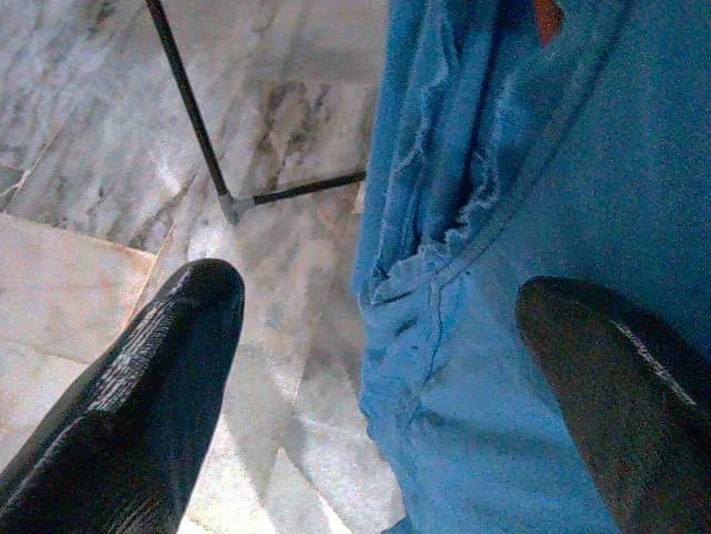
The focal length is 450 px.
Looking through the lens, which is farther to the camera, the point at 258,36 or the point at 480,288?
the point at 258,36

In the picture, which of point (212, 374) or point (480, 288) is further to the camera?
point (480, 288)

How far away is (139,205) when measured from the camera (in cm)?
76.2

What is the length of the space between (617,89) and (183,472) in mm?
98

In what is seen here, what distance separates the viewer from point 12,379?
657 millimetres

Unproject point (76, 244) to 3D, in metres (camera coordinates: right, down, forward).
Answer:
(-0.465, -0.038, 0.735)

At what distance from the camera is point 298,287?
71.6cm

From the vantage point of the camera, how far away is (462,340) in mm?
156

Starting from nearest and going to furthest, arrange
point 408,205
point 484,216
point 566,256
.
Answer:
point 566,256 → point 484,216 → point 408,205

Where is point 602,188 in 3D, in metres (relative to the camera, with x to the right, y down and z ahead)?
(0.047, -0.015, 0.087)

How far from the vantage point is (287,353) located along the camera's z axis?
26.78 inches

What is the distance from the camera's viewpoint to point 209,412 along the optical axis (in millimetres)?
79

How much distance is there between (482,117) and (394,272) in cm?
7.1

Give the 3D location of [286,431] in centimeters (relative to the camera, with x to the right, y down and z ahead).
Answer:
(-10.4, 23.3, 64.1)

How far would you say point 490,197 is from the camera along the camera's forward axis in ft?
0.39

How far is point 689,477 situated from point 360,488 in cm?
62.7

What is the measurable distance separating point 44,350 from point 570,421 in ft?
2.58

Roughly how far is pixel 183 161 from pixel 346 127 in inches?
11.63

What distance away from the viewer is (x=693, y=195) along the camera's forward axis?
0.246 ft

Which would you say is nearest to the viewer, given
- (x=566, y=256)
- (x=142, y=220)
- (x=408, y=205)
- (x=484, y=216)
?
(x=566, y=256)

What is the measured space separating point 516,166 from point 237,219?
69.3 centimetres

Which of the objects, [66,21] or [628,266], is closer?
[628,266]

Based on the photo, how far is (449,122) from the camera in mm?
134
